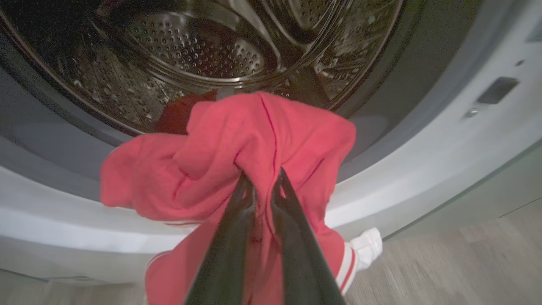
the surface at (419, 76) depth from viewpoint (metres) ... 0.139
farther-by the surface at (460, 151) vs the surface at (36, 142) (metres) ... 0.041
the surface at (491, 105) z distance from camera (metres) ... 0.136
Euclidean the surface at (89, 105)–the surface at (470, 102) (metres) ... 0.319
more distant of the surface at (89, 105) / the surface at (470, 102) ... surface at (89, 105)
depth of the surface at (478, 155) (metres) ... 0.176
3D distance between the surface at (36, 142) and the surface at (478, 155) (metres) ... 0.351
